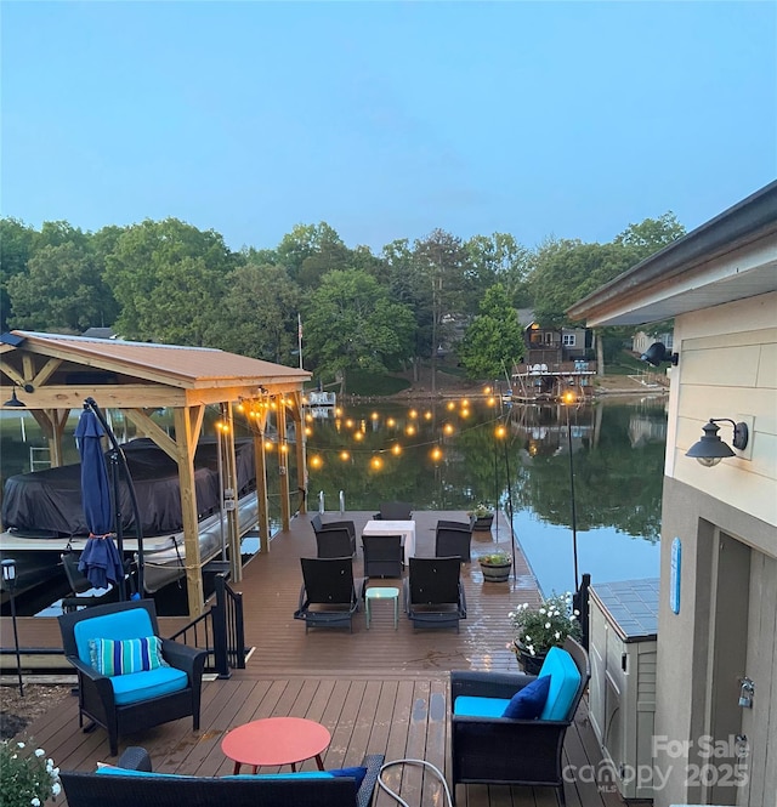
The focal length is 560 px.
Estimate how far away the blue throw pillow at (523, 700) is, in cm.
330.5
